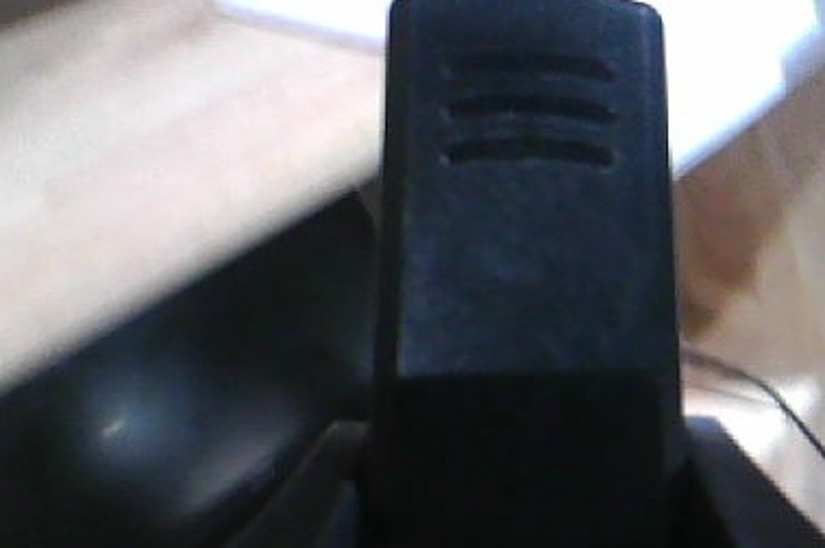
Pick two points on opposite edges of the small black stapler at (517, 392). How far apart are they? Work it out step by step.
Real size ~ 2.7 cm
Endpoints: (377, 385), (679, 400)
Apparent size = sqrt((679 - 377)**2 + (400 - 385)**2) = 302 px
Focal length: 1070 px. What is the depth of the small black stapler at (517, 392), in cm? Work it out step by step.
Distance from the camera = focal length * real size / apparent size = 1070 * 2.7 / 302 = 9.6 cm
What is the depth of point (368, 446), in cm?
9.4
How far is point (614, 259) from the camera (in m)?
0.100
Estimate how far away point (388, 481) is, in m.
0.093
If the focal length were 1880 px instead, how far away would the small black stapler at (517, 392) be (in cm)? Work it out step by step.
Distance from the camera = focal length * real size / apparent size = 1880 * 2.7 / 302 = 16.8 cm
